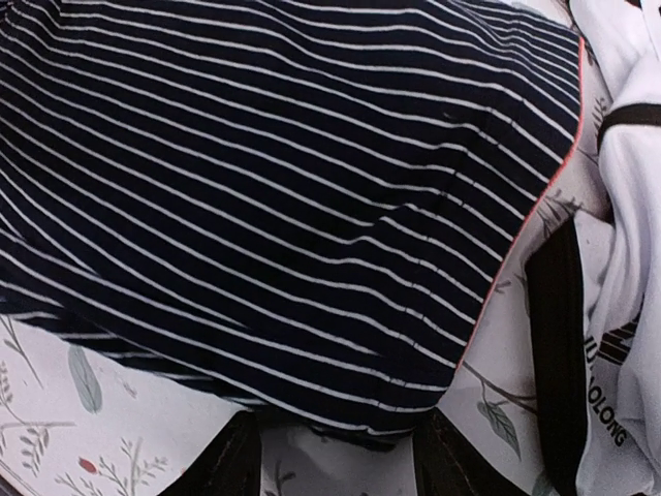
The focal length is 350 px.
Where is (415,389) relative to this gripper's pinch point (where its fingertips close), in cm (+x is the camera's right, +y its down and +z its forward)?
(2.2, -1.2, -0.1)

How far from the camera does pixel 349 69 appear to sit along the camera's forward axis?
0.103 m

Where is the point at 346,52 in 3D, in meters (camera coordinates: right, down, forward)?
(0.005, -0.063, 0.104)

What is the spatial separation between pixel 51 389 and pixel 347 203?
0.409ft

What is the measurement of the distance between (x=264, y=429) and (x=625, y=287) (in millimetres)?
119

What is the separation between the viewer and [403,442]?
95 millimetres

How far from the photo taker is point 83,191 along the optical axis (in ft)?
0.314

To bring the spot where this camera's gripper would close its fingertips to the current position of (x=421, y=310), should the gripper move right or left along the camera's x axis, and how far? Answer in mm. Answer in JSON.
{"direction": "right", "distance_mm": 24}

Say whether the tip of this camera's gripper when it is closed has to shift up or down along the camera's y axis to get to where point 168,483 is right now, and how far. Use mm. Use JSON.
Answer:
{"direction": "down", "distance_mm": 28}

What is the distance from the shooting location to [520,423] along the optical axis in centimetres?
9.7

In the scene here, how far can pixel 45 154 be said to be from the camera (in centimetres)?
9.6

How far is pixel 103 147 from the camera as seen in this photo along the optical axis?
0.097m

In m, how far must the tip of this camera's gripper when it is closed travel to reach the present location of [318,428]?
0.006

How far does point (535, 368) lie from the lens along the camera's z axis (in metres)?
0.095

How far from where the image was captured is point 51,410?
91 millimetres

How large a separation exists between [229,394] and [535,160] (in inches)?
4.72

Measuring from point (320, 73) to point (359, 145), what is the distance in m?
0.028

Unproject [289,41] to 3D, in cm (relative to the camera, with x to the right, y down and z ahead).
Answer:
(-1.4, -6.7, 10.2)

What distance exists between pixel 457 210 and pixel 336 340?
0.167ft

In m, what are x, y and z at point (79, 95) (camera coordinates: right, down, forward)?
(-0.093, -0.055, 0.098)

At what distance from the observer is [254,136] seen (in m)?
0.098
